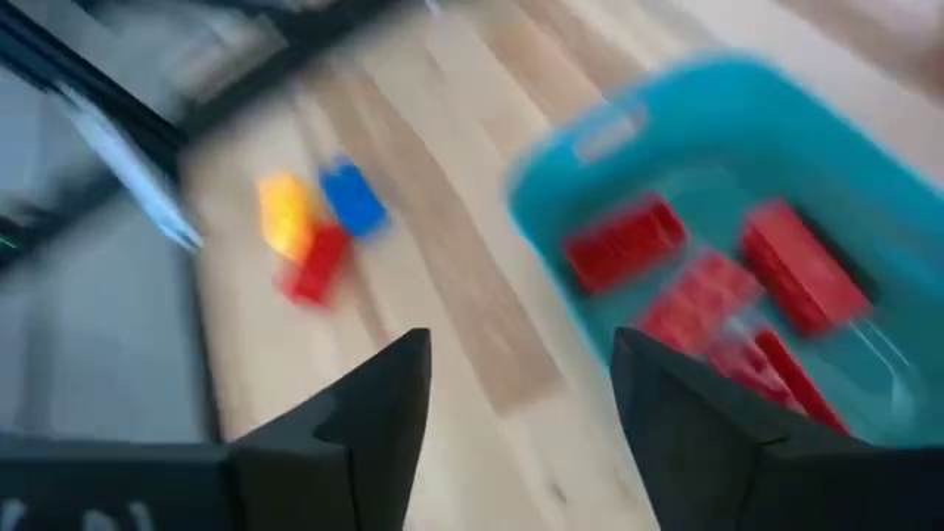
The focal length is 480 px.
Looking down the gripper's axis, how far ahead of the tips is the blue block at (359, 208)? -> 25.9 centimeters
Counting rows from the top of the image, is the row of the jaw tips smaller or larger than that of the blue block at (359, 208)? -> larger
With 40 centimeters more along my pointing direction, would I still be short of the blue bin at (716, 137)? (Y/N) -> N
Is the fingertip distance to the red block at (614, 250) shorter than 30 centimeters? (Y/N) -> Y
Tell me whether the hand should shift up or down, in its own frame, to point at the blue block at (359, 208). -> down
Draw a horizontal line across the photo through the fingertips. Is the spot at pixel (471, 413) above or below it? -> below
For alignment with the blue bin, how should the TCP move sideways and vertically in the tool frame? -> 12.7 centimeters to the right; 2.9 centimeters up
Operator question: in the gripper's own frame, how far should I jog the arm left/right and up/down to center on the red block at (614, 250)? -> 6.9 centimeters to the right; 3.3 centimeters down
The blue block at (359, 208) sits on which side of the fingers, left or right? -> left
